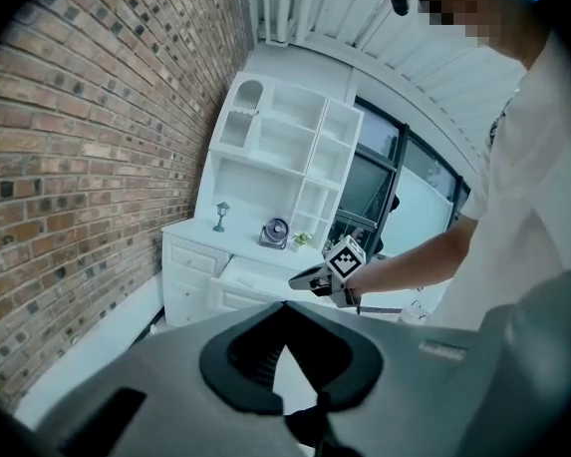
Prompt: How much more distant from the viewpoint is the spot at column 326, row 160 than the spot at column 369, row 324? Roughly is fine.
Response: About 1140mm.

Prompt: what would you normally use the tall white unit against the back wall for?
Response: storing and displaying things

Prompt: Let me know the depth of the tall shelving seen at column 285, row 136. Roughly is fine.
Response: About 1124mm.

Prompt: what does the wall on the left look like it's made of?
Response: it looks like it's made of reddish-brown bricks.

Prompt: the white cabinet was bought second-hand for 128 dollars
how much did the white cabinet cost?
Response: 128 dollars

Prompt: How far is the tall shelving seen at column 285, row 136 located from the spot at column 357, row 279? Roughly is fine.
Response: About 1201mm.

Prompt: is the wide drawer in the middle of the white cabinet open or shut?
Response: pulled open

